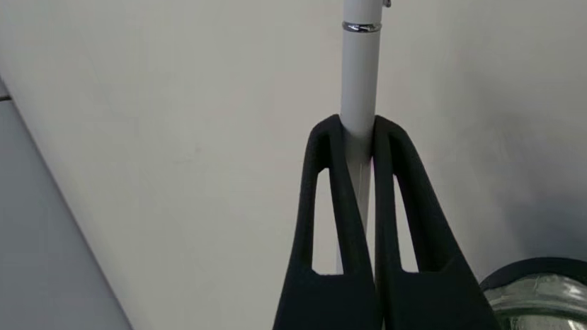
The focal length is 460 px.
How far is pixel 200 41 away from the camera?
0.801 feet

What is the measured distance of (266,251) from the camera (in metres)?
0.258

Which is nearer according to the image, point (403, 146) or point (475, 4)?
point (403, 146)

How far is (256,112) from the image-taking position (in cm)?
23.5

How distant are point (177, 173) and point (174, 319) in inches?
4.43

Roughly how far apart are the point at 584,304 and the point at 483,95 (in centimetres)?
8.0

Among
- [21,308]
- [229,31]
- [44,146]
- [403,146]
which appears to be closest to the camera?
[403,146]

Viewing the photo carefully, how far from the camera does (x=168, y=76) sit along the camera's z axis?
0.869ft

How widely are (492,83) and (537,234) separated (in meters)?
0.061

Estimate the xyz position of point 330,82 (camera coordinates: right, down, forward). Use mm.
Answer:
(17, -38, 206)

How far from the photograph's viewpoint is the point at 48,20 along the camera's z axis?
0.317m

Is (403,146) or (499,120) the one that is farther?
(499,120)

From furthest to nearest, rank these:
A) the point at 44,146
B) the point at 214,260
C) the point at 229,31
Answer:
the point at 44,146 → the point at 214,260 → the point at 229,31

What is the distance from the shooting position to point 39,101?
0.352 meters

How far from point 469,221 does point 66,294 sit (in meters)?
0.289

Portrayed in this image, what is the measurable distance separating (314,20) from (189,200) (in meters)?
0.140

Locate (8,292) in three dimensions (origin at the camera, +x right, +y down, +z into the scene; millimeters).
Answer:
(-187, 84, 316)

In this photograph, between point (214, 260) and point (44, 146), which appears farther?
point (44, 146)

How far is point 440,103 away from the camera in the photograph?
180 millimetres

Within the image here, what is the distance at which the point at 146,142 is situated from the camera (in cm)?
29.3

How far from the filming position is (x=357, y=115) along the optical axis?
11.5cm

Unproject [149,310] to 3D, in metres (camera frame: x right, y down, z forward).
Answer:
(-0.104, 0.106, 0.343)

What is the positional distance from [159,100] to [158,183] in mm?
55
